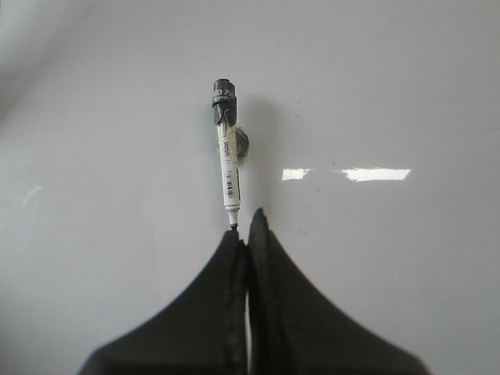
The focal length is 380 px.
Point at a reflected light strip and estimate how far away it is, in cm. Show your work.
Location: (358, 175)
Opposite edges: (346, 175), (408, 175)
Size in pixels = 408 - 346 = 62 px
Physical size ≈ 5.6 cm
Distance from the camera = focal length * physical size / size in pixels = 380 * 5.6 / 62 = 34.3 cm
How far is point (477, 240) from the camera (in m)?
0.348
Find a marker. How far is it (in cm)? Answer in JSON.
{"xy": [230, 183], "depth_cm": 26.6}
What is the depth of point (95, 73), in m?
0.384
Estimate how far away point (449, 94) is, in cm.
36.3
